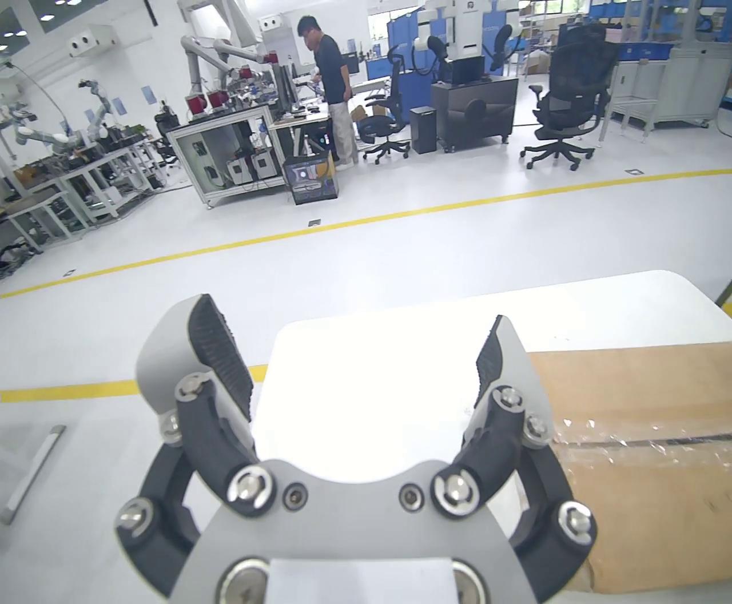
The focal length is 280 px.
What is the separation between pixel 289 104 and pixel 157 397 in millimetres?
3462

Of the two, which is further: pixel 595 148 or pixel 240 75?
pixel 240 75

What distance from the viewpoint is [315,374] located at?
58.8 cm

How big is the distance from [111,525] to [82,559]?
143 mm

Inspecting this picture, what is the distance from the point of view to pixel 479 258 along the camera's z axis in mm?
1749

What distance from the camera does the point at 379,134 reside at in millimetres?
3360

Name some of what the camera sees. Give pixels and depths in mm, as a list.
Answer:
- box (640, 435): 259 mm

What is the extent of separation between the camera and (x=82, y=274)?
104.60 inches

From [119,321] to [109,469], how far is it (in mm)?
1194

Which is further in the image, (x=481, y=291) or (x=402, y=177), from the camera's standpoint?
(x=402, y=177)

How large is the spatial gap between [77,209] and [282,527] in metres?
5.408

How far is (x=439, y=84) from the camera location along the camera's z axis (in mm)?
3099

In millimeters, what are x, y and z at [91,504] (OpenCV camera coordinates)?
(-1087, 821, 1007)

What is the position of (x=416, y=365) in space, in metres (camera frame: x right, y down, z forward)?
(0.125, 0.124, 0.561)

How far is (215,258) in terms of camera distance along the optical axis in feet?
7.781

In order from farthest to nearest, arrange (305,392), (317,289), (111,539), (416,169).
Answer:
(416,169) → (317,289) → (111,539) → (305,392)

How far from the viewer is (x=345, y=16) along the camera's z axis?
432.3 cm

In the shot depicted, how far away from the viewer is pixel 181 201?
149.56 inches
